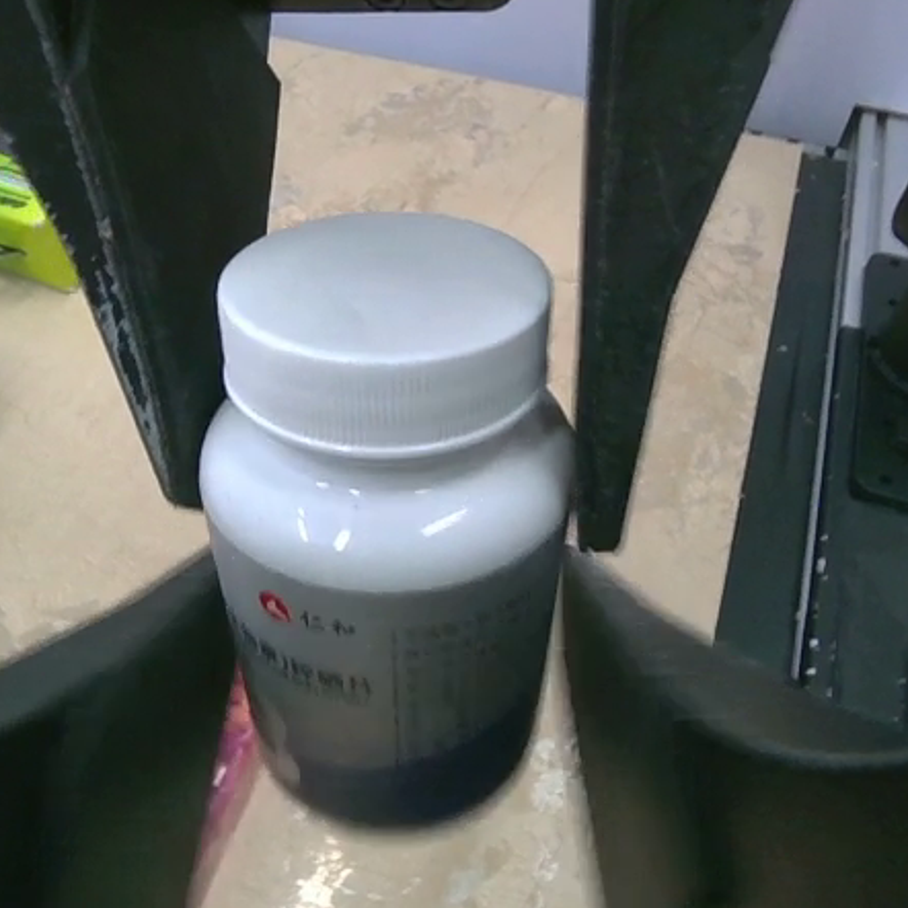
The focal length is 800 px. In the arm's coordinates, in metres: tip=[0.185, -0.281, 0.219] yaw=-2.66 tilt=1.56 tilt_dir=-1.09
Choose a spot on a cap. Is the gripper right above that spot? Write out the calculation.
Cap: at (383, 333)
Spot straight below the gripper: (400, 563)
Gap right in the image: about 0.003 m
Gap up in the image: about -0.016 m, after correcting for the viewing angle (in raw pixels, the point is above the landing spot)
Image right, in the arm's axes = (cos(yaw), sin(yaw)) = (cos(-2.66), sin(-2.66)) = (-0.886, -0.463)
Image up, in the arm's axes = (-sin(yaw), cos(yaw)) = (0.463, -0.886)
Move = gap right * image right + gap up * image up = 0.003 * (-0.886, -0.463) + (-0.016) * (0.463, -0.886) = (-0.010, 0.013) m
Goal = tip + move = (0.185, -0.281) + (-0.010, 0.013) = (0.175, -0.268) m
Distance to move = sqrt((-0.010)^2 + 0.013^2) = 0.016 m
Lined up (within 0.02 m)? 0.016 < 0.02, so yes
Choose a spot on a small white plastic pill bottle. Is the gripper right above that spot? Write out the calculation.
Small white plastic pill bottle: at (387, 465)
Spot straight below the gripper: (400, 563)
Gap right in the image: about 0.002 m
Gap up in the image: about -0.024 m, after correcting for the viewing angle (in raw pixels, the point is above the landing spot)
Image right, in the arm's axes = (cos(yaw), sin(yaw)) = (cos(-2.66), sin(-2.66)) = (-0.886, -0.463)
Image up, in the arm's axes = (-sin(yaw), cos(yaw)) = (0.463, -0.886)
Move = gap right * image right + gap up * image up = 0.002 * (-0.886, -0.463) + (-0.024) * (0.463, -0.886) = (-0.013, 0.020) m
Goal = tip + move = (0.185, -0.281) + (-0.013, 0.020) = (0.172, -0.261) m
Distance to move = sqrt((-0.013)^2 + 0.020^2) = 0.024 m
Lined up (within 0.02 m)? 0.024 >= 0.02, so no
